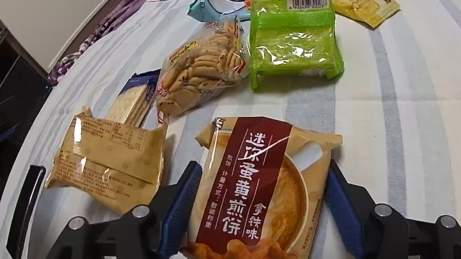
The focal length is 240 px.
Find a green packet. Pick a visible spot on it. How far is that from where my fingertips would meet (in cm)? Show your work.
Where the fingertips would meet: pixel (263, 168), depth: about 12.9 cm
Green packet: pixel (294, 46), depth: about 15.7 cm
Forward = object depth - fingertip depth = 15.7 - 12.9 = 2.8 cm
Right of the fingertips: about 2.1 cm
Down from the fingertips: about -7.5 cm
Total distance = sqrt(forward^2 + right^2 + down^2) = sqrt(2.8^2 + 2.1^2 + (-7.5)^2) = 8.3 cm
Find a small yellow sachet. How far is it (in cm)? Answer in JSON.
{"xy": [367, 6], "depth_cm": 19.8}
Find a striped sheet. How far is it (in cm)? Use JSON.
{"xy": [436, 119], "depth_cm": 11.8}
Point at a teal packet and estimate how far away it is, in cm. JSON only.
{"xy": [224, 0], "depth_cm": 28.2}
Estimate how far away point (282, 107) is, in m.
0.17
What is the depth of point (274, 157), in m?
0.11
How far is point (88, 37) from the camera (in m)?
0.66
